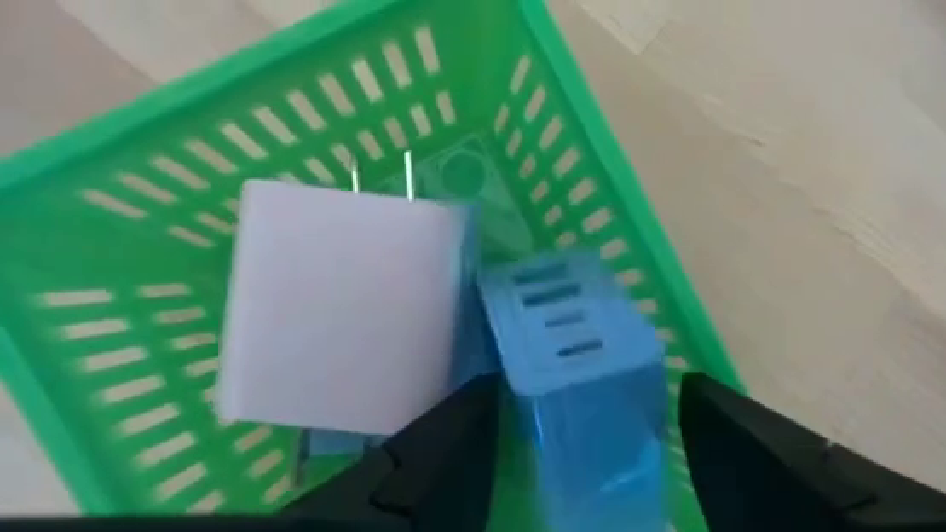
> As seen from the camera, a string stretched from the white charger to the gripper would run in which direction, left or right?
Right
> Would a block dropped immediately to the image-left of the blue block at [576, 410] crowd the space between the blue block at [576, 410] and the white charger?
Yes
